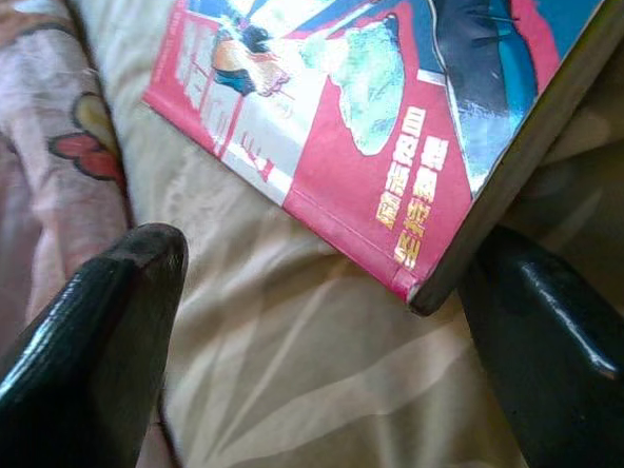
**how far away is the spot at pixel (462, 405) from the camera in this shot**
0.103 metres

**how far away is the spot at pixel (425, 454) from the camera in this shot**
0.110 metres

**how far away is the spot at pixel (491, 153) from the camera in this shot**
0.076 metres

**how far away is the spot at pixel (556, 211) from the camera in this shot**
0.090 metres

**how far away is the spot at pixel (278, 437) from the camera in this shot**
0.133 metres

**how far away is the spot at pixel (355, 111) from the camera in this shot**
0.106 metres

